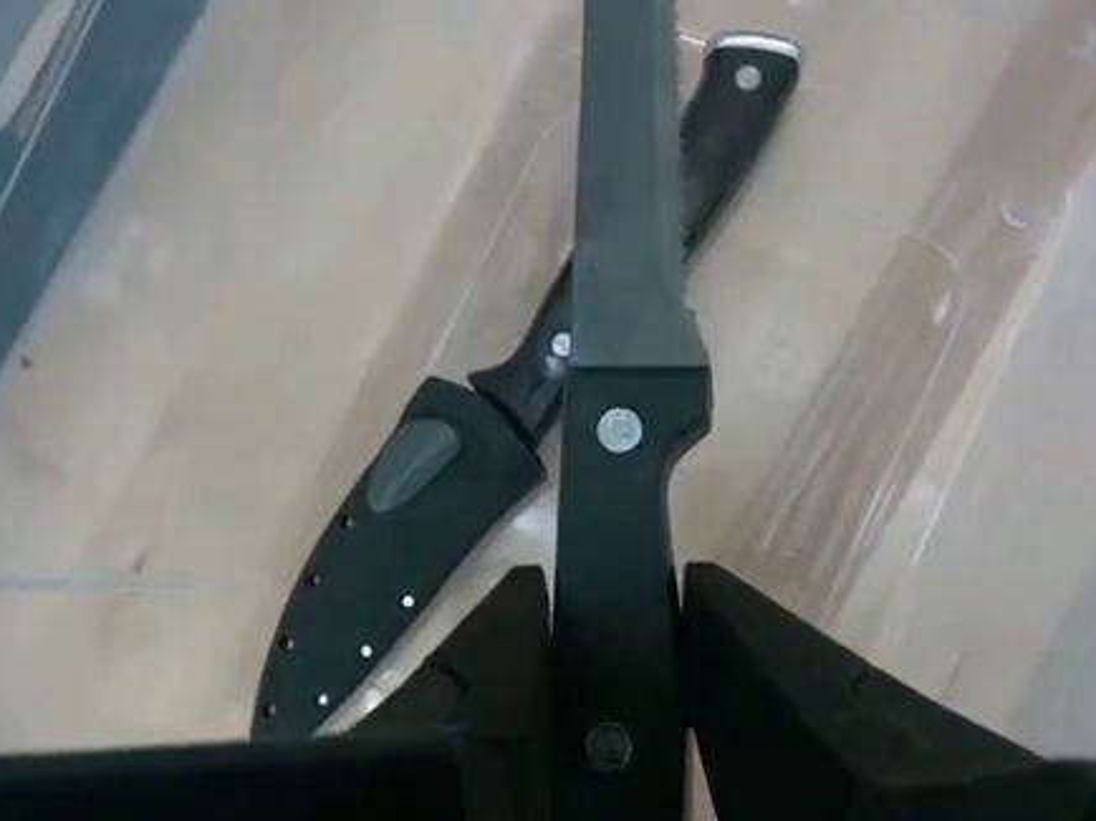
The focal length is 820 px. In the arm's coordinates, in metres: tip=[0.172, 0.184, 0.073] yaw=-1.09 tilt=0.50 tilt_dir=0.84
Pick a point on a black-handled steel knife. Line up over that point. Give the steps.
Black-handled steel knife: pixel (453, 471)
Where the gripper would land: (639, 604)
Offset right in the image ≈ -0.049 m
Offset up in the image ≈ 0.027 m
Image right, in the arm's axes = (cos(yaw), sin(yaw)) = (cos(-1.09), sin(-1.09)) = (0.462, -0.887)
Image up, in the arm's axes = (-sin(yaw), cos(yaw)) = (0.887, 0.462)
Move = offset right × image right + offset up × image up = -0.049 × (0.462, -0.887) + 0.027 × (0.887, 0.462) = (0.001, 0.056) m
New position = tip + move = (0.172, 0.184) + (0.001, 0.056) = (0.173, 0.240) m
Distance to move = √(0.001² + 0.056²) = 0.056 m
Lined up to begin with (within 0.02 m)? 0.056 ≥ 0.02, so no
